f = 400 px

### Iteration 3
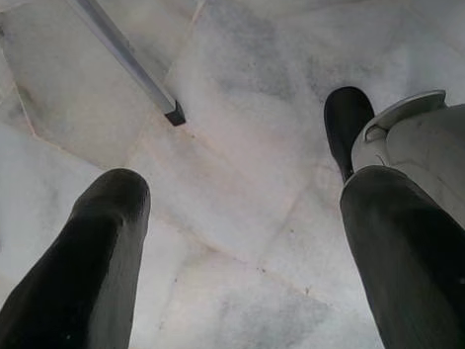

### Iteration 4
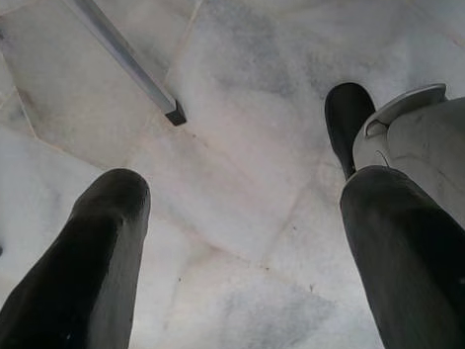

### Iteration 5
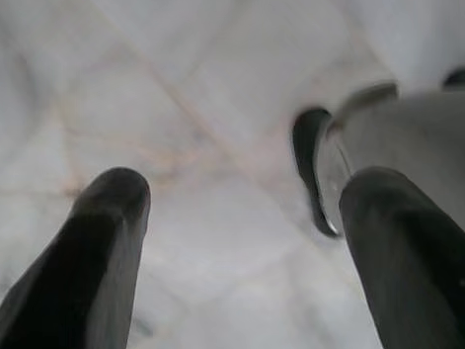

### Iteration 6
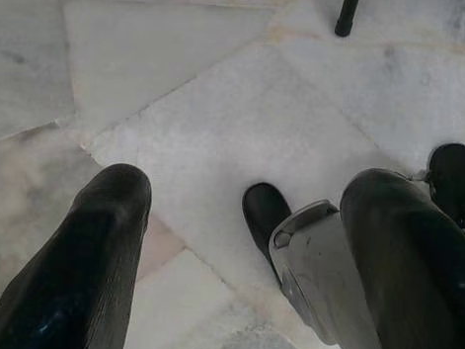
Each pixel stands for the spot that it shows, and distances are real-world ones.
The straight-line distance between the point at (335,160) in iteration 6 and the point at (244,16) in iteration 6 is 0.249 metres.
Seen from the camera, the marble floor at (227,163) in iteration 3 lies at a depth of 0.598 metres.
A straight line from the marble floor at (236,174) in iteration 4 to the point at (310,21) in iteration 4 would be 0.241 metres long.
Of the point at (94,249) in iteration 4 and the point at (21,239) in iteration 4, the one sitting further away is the point at (21,239) in iteration 4.
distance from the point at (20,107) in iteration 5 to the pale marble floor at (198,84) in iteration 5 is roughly 0.263 metres
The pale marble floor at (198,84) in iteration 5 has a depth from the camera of 0.548 metres.
